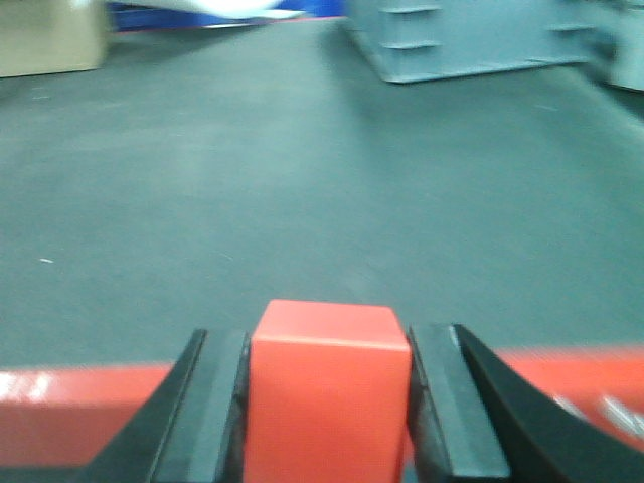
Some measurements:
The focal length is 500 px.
**Question:** Tell me how far it is between the surface at (87, 218) and the magnetic block located at (330, 387).
**Answer:** The real-world distance between the surface at (87, 218) and the magnetic block located at (330, 387) is approximately 623 mm.

**Question:** What's the z-distance of the surface at (97, 407) from the camera?
**Answer:** The scene depth at the surface at (97, 407) is 330 mm.

**Question:** Next: the magnetic block located at (330, 387) or the surface at (606, 84), which is closer to the camera?
**Answer:** Depth-wise, of the magnetic block located at (330, 387) and the surface at (606, 84), the nearer is the magnetic block located at (330, 387).

**Question:** How much farther from the viewer is the surface at (515, 236) than the surface at (274, 409)?
**Answer:** The surface at (515, 236) is more remote from the camera than the surface at (274, 409) by 467 mm.

**Question:** Give me the depth of the surface at (87, 218).
**Answer:** The surface at (87, 218) lies at roughly 640 mm from the camera.

**Question:** When you look at this picture and think about how far things are from the camera, which would you say is nearer, the surface at (4, 37) or the surface at (543, 314)?
**Answer:** Looking at the surface at (4, 37) and the surface at (543, 314), what sits nearer the lens is the surface at (543, 314).

